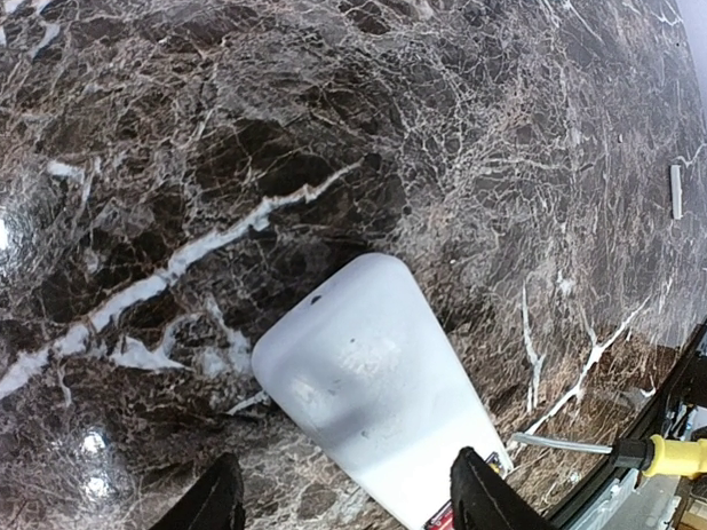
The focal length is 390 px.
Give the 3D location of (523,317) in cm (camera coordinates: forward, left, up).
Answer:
(16.8, -7.8, -2.4)

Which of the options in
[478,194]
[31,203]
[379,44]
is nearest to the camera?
[31,203]

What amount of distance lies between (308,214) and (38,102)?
86 millimetres

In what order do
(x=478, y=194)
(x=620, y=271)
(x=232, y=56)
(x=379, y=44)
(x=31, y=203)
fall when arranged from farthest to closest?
(x=620, y=271) > (x=478, y=194) > (x=379, y=44) > (x=232, y=56) > (x=31, y=203)

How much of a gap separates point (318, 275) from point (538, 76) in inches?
5.76

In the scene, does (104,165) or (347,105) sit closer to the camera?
(104,165)

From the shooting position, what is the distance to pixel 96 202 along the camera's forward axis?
0.285 feet

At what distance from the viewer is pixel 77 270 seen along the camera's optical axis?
0.09 metres

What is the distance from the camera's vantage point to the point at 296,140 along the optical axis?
0.11 m

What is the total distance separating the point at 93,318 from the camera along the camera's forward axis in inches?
3.49

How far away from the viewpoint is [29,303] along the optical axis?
7.9 cm

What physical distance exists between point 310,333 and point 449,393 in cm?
5.6

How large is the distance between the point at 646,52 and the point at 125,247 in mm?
399

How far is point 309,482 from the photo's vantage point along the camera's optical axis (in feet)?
0.41

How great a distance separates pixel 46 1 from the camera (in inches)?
2.75

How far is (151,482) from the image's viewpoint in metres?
0.10

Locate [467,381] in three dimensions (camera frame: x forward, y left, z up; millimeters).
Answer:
(131, -40, -41)

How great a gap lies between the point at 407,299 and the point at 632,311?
226 mm

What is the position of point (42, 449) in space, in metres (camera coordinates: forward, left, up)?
(0.082, 0.091, -0.055)

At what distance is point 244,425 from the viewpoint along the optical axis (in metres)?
0.11

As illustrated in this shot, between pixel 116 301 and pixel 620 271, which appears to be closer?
pixel 116 301

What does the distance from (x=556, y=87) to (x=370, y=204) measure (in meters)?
0.13
